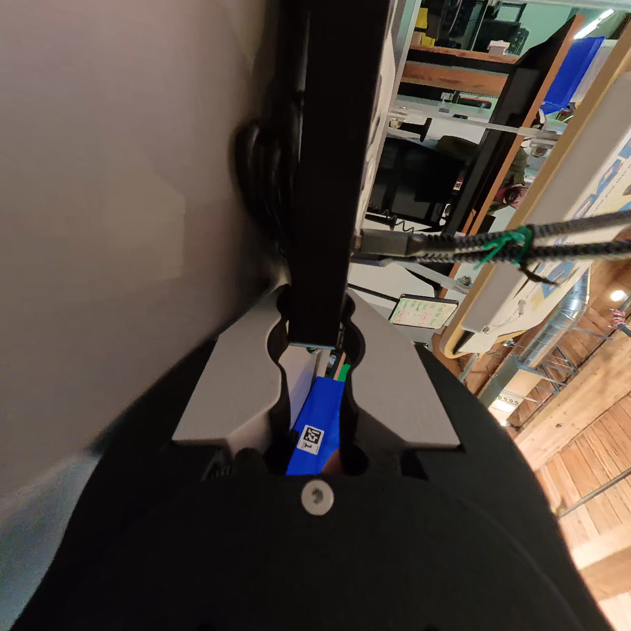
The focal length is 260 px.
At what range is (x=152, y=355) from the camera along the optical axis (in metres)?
0.07

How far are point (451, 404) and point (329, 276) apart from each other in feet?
0.19

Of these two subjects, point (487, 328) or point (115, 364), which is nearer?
point (115, 364)

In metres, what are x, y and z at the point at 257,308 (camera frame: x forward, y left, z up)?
(0.111, 0.024, 0.003)

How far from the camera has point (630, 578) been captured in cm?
207.1

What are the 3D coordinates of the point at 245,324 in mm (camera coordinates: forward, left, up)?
(102, 27, -4)

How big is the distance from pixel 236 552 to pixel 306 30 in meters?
0.14

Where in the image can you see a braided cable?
(478,242)

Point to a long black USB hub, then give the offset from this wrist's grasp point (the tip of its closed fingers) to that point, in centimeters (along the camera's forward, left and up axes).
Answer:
[327,171], offset (-6.7, -0.4, 3.2)

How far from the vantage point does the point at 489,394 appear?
347.3 cm

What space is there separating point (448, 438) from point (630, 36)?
0.27 metres

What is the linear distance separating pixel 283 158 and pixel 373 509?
0.330 feet

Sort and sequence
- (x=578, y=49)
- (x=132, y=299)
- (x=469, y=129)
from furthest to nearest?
(x=469, y=129)
(x=578, y=49)
(x=132, y=299)

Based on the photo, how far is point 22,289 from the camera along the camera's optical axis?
42mm

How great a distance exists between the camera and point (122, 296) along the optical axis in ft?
0.20

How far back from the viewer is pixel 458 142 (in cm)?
182.1

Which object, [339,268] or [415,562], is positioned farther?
[339,268]

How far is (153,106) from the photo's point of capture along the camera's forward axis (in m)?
0.05

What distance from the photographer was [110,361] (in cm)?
6.2
